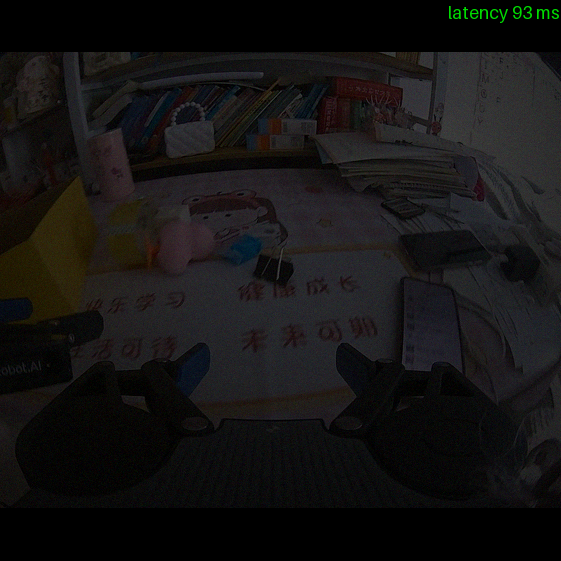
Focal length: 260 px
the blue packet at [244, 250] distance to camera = 31.2cm.
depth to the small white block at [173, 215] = 31.8cm.
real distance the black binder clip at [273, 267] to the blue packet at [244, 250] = 4.6cm.
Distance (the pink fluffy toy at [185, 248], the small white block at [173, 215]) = 6.1cm.
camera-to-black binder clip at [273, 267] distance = 29.3cm.
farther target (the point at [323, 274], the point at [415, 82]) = The point at [415, 82].
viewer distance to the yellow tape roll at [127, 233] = 26.9cm.
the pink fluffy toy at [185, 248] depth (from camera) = 29.3cm.
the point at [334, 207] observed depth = 43.7cm.
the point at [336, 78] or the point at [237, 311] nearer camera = The point at [237, 311].
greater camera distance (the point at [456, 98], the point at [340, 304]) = The point at [456, 98].
